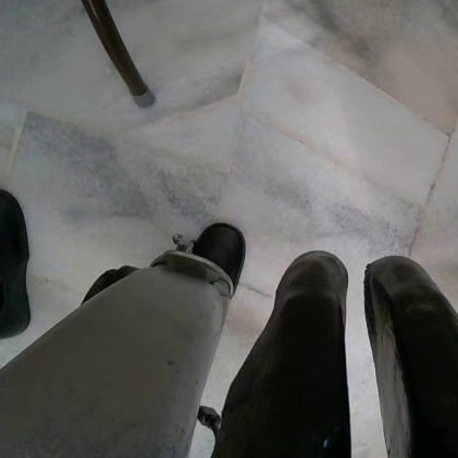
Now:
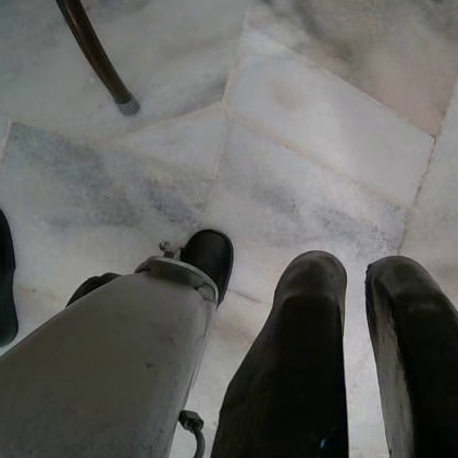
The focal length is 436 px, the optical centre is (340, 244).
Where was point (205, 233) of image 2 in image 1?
[217, 227]
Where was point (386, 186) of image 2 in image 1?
[400, 183]
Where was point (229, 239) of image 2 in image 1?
[241, 234]
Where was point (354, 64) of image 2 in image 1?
[370, 60]
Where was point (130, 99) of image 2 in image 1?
[145, 91]
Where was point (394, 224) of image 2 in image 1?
[406, 222]
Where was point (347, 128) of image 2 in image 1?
[362, 125]
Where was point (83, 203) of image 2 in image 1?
[96, 195]
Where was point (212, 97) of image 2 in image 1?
[228, 90]
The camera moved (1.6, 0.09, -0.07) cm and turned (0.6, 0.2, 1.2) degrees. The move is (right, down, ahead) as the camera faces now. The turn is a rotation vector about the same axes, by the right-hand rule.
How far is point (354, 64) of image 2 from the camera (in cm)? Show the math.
In image 1: (370, 60)
Lens distortion: small
Without the rotation = (370, 60) rotated by (-0.6, -0.2, -1.2) degrees = (365, 65)
Parallax in x = 365 - 354 = 11 px
Pixels from centre = 365 - 340 = 25 px
Depth = (focal length * move right - pixels from centre * move ahead) / parallax = (436 * 1.6 - 25 * (-0.07)) / 11 = (697.6 - (-1.75)) / 11 = 699.35 / 11 = 63.6 cm
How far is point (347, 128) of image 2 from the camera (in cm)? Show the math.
In image 1: (362, 125)
Lens distortion: small
Without the rotation = (362, 125) rotated by (-0.6, -0.2, -1.2) degrees = (358, 129)
Parallax in x = 358 - 347 = 11 px
Pixels from centre = 358 - 340 = 18 px
Depth = (focal length * move right - pixels from centre * move ahead) / parallax = (436 * 1.6 - 18 * (-0.07)) / 11 = (697.6 - (-1.26)) / 11 = 698.86 / 11 = 63.5 cm
